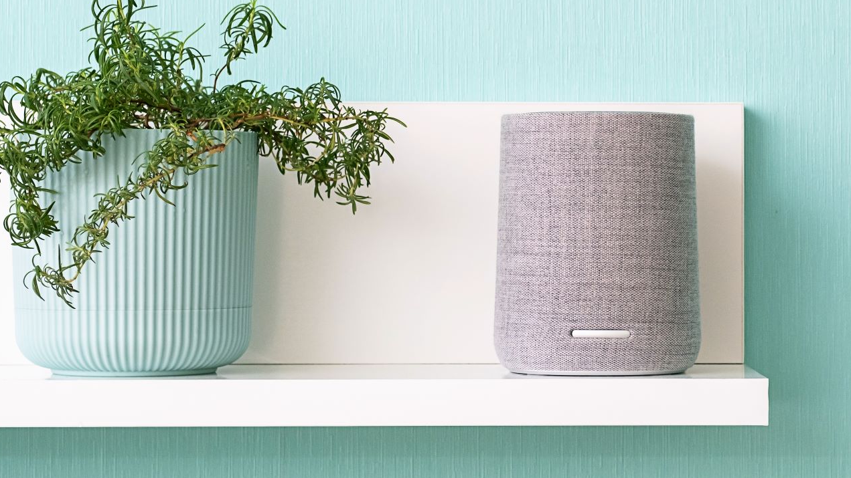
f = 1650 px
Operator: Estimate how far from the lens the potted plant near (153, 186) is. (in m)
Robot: roughly 1.147 m
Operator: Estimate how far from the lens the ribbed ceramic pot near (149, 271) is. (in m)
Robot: roughly 1.166 m
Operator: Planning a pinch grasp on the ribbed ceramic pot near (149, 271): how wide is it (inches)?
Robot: roughly 7.3 in
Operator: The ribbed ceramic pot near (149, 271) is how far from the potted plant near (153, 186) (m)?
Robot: roughly 0.063 m
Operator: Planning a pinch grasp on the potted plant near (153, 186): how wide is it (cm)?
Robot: roughly 29.5 cm
